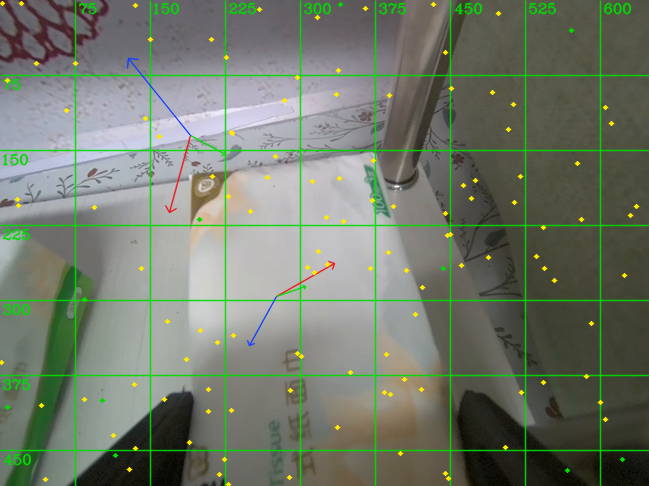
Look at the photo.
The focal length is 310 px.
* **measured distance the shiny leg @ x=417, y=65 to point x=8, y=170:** 430 millimetres
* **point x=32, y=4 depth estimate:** 251 millimetres
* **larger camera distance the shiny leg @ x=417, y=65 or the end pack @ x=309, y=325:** the shiny leg
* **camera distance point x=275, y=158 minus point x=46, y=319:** 181 millimetres
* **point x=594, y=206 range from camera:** 100 millimetres
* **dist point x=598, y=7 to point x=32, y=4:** 380 millimetres
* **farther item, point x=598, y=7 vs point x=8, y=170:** point x=8, y=170
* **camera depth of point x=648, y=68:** 75 millimetres
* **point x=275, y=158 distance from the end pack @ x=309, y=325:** 249 millimetres
